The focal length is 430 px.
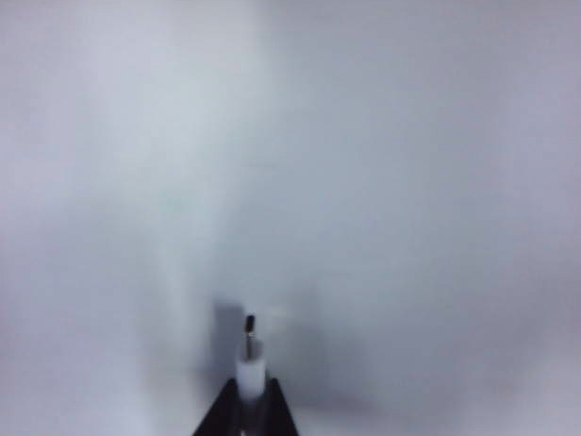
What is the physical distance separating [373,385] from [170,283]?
0.178 ft

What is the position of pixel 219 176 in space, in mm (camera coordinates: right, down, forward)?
(-16, -9, 96)

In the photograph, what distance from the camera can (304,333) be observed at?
101 millimetres

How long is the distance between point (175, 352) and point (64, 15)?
81 millimetres

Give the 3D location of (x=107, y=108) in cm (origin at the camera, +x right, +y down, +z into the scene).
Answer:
(-4.1, -2.5, 9.7)

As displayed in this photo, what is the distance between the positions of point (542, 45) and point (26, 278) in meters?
0.13

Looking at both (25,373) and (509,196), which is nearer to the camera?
(509,196)

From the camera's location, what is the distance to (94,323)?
0.11 metres

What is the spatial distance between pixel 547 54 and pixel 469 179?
0.03 m

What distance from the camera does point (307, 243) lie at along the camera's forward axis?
0.10 m

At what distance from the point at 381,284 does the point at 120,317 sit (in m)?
0.06

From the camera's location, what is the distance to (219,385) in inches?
4.20

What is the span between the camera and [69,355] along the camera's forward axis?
0.11m

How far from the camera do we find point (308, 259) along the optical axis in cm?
9.8

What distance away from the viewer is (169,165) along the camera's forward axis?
0.10 m

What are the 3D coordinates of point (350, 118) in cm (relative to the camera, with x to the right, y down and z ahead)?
(1.3, -2.1, 9.0)

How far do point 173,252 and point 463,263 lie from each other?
0.216ft

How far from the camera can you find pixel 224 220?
0.10 m

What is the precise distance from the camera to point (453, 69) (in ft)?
0.28
